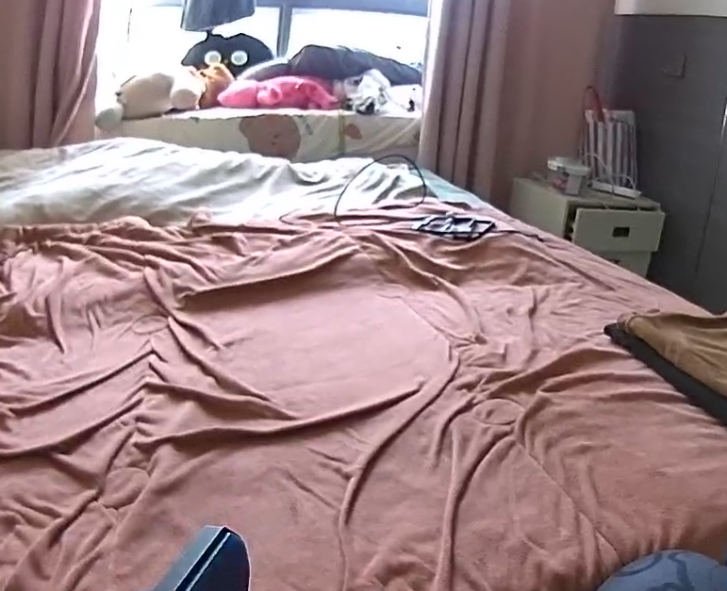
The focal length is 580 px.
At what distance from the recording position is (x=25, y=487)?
442mm

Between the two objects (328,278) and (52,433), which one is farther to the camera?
(328,278)

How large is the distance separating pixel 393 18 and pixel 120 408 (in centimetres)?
254.8

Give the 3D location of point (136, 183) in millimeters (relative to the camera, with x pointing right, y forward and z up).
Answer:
(-532, 1257, 264)

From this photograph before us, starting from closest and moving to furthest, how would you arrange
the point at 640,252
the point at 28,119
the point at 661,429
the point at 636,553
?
the point at 636,553 < the point at 661,429 < the point at 28,119 < the point at 640,252

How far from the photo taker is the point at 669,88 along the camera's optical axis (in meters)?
1.795

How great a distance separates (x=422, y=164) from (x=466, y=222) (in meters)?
0.951

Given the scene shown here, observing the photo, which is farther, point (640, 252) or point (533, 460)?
point (640, 252)

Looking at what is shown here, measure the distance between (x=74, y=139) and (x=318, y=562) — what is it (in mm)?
1649

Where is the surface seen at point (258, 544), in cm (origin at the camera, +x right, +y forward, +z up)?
(-8.4, 39.8, -18.0)

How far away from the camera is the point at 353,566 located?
1.236ft

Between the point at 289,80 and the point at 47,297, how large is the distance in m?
1.435

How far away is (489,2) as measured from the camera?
1.808 m

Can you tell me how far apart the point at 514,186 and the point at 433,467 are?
5.640ft

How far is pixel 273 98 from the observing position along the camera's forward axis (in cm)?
197.6

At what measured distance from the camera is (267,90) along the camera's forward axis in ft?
6.529

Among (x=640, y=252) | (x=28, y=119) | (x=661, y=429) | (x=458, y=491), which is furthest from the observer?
(x=640, y=252)

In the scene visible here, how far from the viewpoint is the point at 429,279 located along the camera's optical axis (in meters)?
0.937

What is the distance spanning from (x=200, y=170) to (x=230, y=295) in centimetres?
65.0

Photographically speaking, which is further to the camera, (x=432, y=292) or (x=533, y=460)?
(x=432, y=292)

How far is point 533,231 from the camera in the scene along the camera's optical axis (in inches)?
45.46

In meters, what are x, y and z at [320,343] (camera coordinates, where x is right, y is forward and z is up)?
(-0.055, 0.732, -0.060)

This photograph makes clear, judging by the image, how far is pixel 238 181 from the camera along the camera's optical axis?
141.6 centimetres
